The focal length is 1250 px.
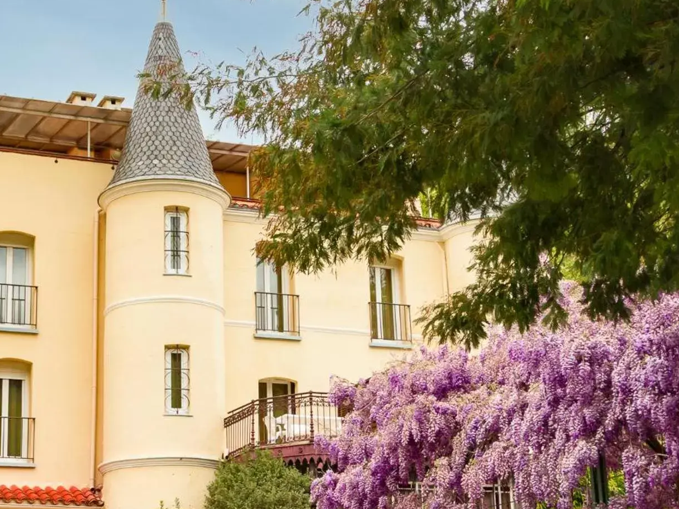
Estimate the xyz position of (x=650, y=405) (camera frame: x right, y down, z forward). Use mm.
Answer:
(2711, 1320, 11036)

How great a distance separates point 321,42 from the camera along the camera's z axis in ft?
28.5

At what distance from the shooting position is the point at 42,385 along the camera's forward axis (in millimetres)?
25789

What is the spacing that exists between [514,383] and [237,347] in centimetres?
1485

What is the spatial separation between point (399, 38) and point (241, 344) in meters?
20.2

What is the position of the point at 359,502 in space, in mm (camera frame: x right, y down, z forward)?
(235, 2919, 14778)

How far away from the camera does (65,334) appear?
26.3 m

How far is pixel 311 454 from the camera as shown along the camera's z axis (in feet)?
77.7

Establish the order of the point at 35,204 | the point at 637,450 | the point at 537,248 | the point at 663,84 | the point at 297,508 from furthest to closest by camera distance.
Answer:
the point at 35,204 → the point at 297,508 → the point at 637,450 → the point at 537,248 → the point at 663,84

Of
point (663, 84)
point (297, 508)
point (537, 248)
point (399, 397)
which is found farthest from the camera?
point (297, 508)

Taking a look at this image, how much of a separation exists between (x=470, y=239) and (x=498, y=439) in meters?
16.3

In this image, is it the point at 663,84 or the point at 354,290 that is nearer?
the point at 663,84

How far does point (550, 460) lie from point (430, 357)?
11.2 feet

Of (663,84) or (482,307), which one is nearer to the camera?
(663,84)

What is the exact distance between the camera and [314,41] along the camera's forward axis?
8.73 meters

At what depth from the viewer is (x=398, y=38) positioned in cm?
755

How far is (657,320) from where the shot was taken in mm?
11358

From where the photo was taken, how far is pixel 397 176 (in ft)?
25.8

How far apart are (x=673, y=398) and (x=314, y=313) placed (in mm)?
17781

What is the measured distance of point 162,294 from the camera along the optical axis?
2561cm

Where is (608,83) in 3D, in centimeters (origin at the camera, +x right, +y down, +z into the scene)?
(140, -89, 656)

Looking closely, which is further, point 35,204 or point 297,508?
point 35,204

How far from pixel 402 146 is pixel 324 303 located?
20894mm
